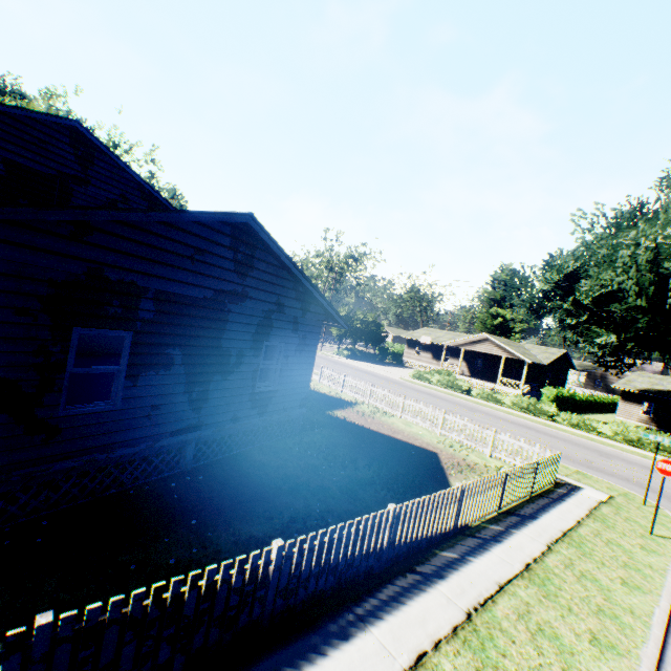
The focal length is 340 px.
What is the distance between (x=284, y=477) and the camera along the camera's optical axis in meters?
9.29

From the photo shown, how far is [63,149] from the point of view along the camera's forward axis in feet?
43.1

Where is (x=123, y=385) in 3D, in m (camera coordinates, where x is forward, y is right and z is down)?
(6.82, -4.32, 1.01)

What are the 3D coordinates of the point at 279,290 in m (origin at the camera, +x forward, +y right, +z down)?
(10.43, -1.74, -1.39)

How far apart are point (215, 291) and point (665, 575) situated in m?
12.8

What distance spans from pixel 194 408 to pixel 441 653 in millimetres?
6837

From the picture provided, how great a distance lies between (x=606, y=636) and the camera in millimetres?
5730

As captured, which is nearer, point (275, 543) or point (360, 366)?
point (275, 543)

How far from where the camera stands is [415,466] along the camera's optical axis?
474 inches

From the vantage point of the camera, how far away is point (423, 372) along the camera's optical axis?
1439 inches

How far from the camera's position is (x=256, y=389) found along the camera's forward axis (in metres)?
10.3

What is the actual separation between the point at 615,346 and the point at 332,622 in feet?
94.8

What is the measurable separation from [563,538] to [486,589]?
3.99m

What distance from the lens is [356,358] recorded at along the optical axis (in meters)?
49.1

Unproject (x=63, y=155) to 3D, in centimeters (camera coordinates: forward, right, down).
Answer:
(1317, -1068, -706)

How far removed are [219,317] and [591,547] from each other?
1121 centimetres

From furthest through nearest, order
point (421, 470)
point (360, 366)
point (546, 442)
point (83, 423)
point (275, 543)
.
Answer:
point (360, 366)
point (546, 442)
point (421, 470)
point (83, 423)
point (275, 543)

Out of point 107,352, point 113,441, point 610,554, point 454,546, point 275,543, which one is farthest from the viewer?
point 107,352

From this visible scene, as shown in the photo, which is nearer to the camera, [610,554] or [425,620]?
[425,620]

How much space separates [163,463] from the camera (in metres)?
8.09

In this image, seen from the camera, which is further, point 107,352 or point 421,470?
point 107,352

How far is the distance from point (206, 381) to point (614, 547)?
1154 cm

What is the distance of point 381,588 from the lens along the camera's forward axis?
582 cm
